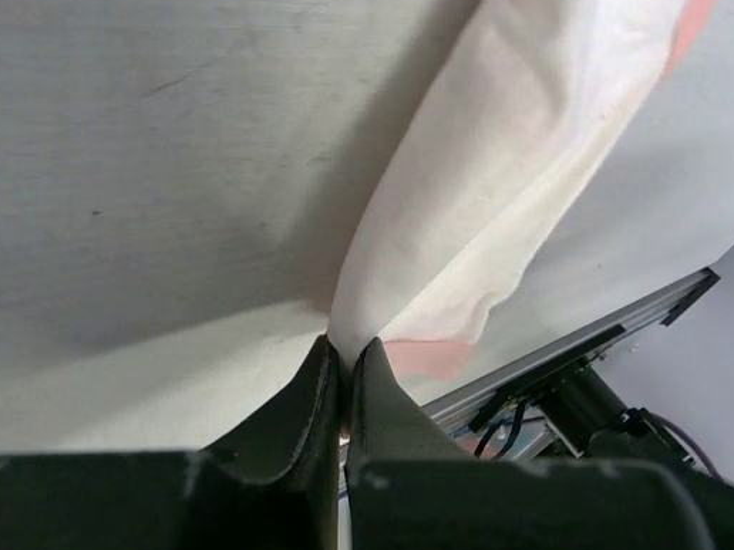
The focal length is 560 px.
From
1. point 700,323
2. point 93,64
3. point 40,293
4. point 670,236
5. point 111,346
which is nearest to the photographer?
point 93,64

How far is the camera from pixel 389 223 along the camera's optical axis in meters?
0.137

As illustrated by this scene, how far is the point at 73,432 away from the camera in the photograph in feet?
0.468

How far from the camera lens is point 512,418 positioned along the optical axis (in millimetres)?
508

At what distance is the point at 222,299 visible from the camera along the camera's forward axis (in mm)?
138

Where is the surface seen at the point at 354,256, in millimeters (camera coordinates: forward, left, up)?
(143, 3, 5)

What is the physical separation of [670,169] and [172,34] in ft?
0.845

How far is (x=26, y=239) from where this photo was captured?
93 millimetres

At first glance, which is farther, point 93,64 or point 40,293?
point 40,293

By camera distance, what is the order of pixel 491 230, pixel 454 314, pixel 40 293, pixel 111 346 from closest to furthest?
1. pixel 40 293
2. pixel 111 346
3. pixel 491 230
4. pixel 454 314

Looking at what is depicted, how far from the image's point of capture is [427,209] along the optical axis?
13.5 cm

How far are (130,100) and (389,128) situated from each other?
0.058 m

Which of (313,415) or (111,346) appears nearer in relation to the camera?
(313,415)

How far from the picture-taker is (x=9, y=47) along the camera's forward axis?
0.071 metres

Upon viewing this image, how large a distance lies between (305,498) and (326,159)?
80 millimetres

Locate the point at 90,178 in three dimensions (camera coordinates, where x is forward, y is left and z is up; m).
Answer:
(0.092, 0.045, 0.016)

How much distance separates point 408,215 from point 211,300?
5.2 centimetres

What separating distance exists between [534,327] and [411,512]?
33.1 centimetres

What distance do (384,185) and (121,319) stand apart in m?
0.067

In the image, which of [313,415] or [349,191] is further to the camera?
[349,191]

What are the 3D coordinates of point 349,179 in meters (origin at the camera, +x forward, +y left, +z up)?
(0.132, 0.004, 0.022)

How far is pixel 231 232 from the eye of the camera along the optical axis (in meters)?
0.121

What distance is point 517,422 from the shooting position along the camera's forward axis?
1.656 feet
